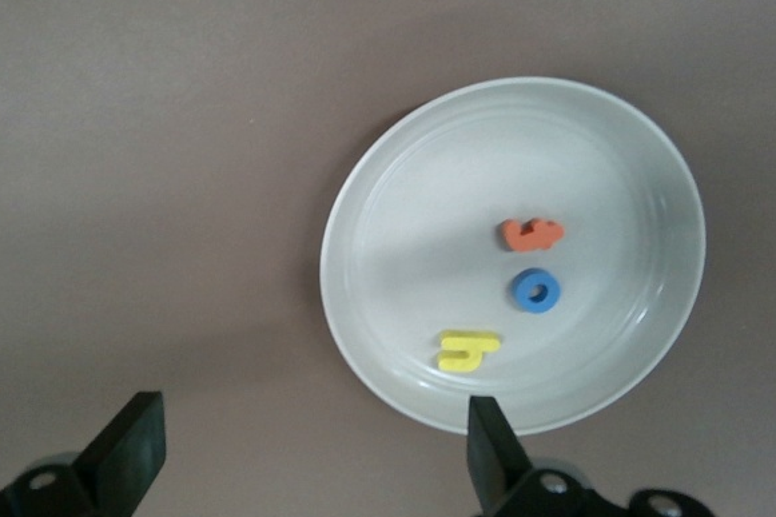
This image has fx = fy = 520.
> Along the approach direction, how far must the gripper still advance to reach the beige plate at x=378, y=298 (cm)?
12.5 cm.
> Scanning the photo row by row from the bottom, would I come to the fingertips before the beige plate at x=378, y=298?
Yes.
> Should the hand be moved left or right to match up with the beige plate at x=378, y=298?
Right.
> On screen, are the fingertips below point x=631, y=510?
No.
